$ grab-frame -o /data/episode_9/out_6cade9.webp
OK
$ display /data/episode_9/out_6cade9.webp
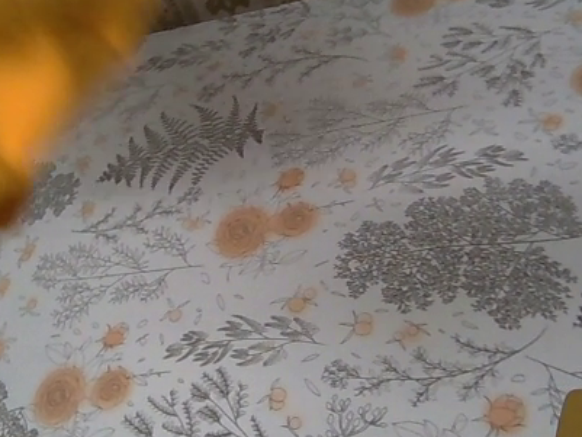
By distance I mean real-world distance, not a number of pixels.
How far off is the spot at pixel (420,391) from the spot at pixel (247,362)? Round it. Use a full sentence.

distance from the spot at pixel (247,362) to the spot at pixel (420,391) is roughly 11 centimeters

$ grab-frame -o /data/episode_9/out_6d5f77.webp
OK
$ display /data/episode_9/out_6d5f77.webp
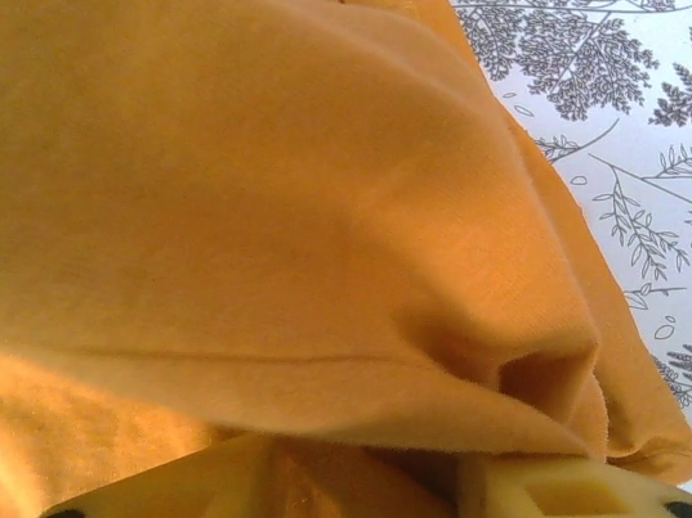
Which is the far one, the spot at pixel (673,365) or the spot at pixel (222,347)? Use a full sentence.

Between the spot at pixel (673,365) and the spot at pixel (222,347), the greater distance from the camera belongs to the spot at pixel (673,365).

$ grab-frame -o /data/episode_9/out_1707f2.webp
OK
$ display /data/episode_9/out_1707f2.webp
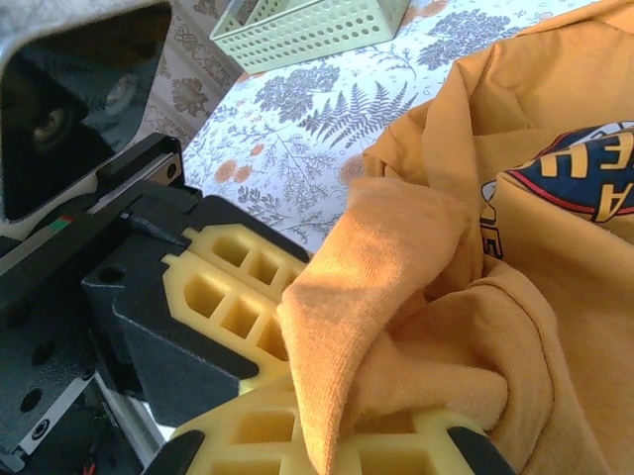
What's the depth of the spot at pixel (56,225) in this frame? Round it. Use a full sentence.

The camera sees the spot at pixel (56,225) at a depth of 11 centimeters.

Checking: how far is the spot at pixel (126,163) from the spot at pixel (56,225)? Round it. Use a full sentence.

The estimated distance from the spot at pixel (56,225) to the spot at pixel (126,163) is 3 centimeters.

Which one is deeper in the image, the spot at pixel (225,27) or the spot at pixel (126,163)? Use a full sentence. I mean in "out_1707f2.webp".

Given the spot at pixel (126,163) and the spot at pixel (225,27), the farther one from the lens is the spot at pixel (225,27).

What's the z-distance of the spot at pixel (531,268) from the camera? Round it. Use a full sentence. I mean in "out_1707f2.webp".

The spot at pixel (531,268) is at a depth of 20 centimeters.

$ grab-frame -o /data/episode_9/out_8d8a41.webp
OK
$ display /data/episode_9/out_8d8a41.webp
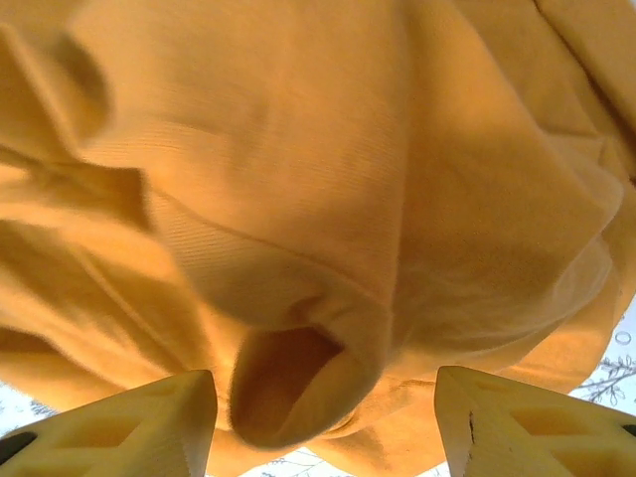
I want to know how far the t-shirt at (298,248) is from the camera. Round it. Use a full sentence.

In camera coordinates, the t-shirt at (298,248) has a depth of 10 centimeters.

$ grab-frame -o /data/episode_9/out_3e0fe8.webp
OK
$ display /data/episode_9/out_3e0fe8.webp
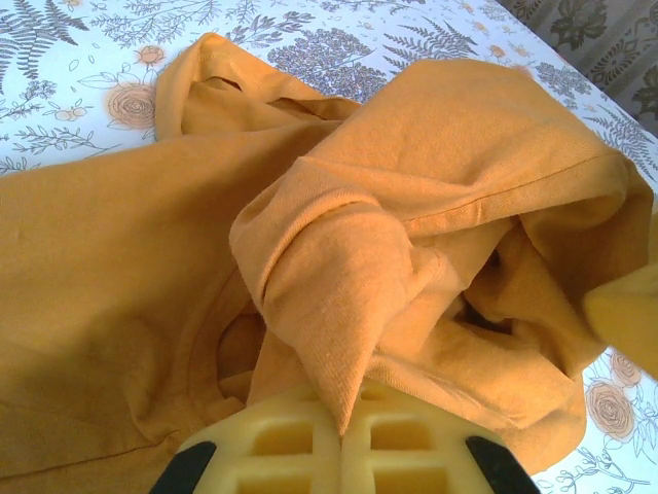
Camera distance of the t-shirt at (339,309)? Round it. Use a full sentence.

The distance from the camera to the t-shirt at (339,309) is 8 centimeters.

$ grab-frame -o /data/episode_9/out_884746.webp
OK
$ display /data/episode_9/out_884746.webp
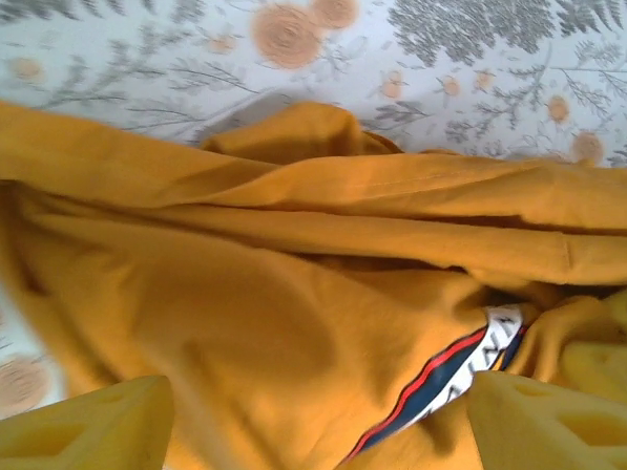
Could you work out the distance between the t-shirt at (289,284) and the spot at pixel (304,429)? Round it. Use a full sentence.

The distance from the t-shirt at (289,284) to the spot at pixel (304,429) is 5 centimeters.

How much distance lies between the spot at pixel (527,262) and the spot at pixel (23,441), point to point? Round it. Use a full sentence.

The distance of the spot at pixel (527,262) from the spot at pixel (23,441) is about 17 centimeters.

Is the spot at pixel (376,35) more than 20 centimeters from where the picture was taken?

Yes

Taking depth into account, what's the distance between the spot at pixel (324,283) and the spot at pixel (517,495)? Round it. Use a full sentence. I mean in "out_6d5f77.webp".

A string stretched from the spot at pixel (324,283) to the spot at pixel (517,495) would measure 4 centimeters.

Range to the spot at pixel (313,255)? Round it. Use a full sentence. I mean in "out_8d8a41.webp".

The camera is separated from the spot at pixel (313,255) by 10 centimeters.

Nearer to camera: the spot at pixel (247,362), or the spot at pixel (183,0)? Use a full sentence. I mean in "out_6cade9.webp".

The spot at pixel (247,362) and the spot at pixel (183,0) differ in depth, and the closer of them is the spot at pixel (247,362).

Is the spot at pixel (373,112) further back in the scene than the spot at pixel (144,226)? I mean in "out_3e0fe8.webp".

No

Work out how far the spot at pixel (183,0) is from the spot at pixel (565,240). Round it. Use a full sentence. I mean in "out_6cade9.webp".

The spot at pixel (183,0) and the spot at pixel (565,240) are 45 centimeters apart.

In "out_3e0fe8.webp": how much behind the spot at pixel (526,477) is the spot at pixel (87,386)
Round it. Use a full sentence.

The depth of the spot at pixel (87,386) minus the depth of the spot at pixel (526,477) comes out to 11 centimeters.

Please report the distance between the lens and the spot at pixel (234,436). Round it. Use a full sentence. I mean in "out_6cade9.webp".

The range from the camera to the spot at pixel (234,436) is 34 centimeters.

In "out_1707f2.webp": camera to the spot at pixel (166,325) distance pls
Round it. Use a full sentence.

The spot at pixel (166,325) has a depth from the camera of 9 centimeters.

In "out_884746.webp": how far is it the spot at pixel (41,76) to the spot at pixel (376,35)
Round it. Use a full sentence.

The estimated distance from the spot at pixel (376,35) to the spot at pixel (41,76) is 21 centimeters.

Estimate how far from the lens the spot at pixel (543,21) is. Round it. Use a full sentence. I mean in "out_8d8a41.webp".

The spot at pixel (543,21) appears at a camera distance of 19 centimeters.

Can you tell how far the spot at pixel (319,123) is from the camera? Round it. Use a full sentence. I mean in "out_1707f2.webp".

Judging by eye, the spot at pixel (319,123) is 47 centimeters from the camera.

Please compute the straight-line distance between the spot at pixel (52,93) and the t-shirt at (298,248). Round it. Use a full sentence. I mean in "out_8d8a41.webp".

A straight line from the spot at pixel (52,93) to the t-shirt at (298,248) would be 7 centimeters long.

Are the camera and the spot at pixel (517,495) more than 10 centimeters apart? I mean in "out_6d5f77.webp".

No

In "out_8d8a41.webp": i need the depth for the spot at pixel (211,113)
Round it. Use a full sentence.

Looking through the camera, the spot at pixel (211,113) is about 9 centimeters away.

